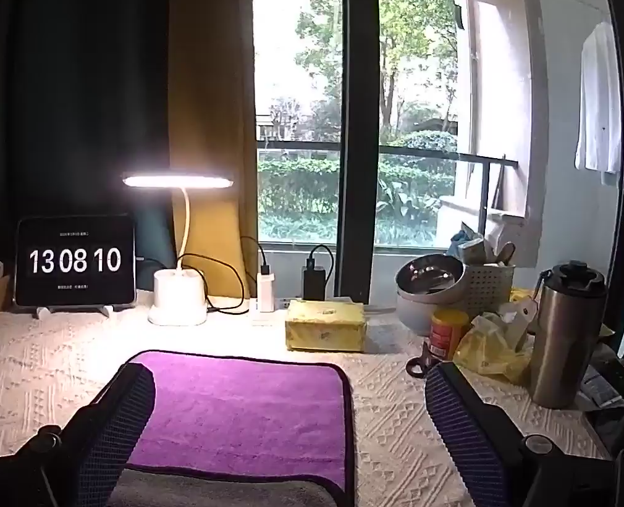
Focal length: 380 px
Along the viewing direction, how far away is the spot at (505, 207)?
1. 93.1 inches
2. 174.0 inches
1. 93.1 inches
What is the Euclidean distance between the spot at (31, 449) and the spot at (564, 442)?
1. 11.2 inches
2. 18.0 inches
2. 18.0 inches
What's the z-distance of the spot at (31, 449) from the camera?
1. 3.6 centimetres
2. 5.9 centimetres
2. 5.9 centimetres
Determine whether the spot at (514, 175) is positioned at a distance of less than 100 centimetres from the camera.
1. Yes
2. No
2. No
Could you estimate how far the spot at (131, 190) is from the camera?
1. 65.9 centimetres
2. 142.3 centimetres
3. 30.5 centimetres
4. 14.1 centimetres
1. 65.9 centimetres
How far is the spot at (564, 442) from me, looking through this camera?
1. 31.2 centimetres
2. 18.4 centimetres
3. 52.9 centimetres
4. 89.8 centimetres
1. 31.2 centimetres
